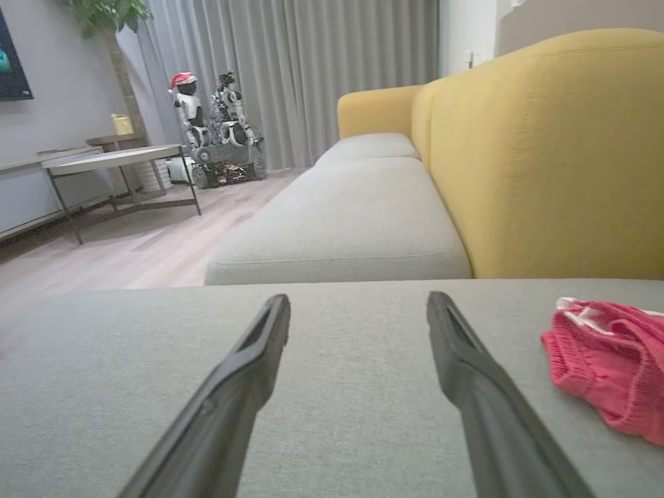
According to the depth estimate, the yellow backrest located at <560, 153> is 48.5cm from the camera.
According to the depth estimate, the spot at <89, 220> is 266.7cm from the camera.
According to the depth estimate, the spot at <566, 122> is 47.0cm from the camera.
